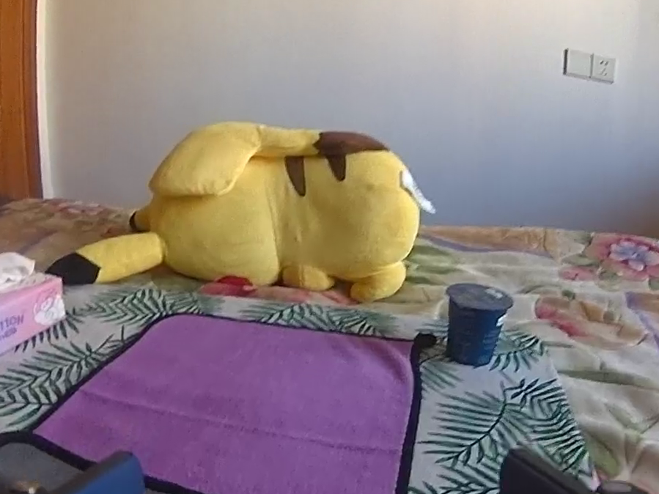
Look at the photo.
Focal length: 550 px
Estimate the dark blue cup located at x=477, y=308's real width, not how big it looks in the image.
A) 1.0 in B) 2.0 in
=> B
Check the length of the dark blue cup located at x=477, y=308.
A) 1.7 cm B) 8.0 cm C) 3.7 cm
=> B
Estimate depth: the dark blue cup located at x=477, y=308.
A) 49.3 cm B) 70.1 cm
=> A
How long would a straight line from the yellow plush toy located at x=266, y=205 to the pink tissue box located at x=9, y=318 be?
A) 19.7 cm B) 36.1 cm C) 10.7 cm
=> B
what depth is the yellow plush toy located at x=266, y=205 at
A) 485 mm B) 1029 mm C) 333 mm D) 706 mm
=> D
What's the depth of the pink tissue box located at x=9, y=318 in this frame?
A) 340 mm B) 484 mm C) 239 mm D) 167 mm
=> B
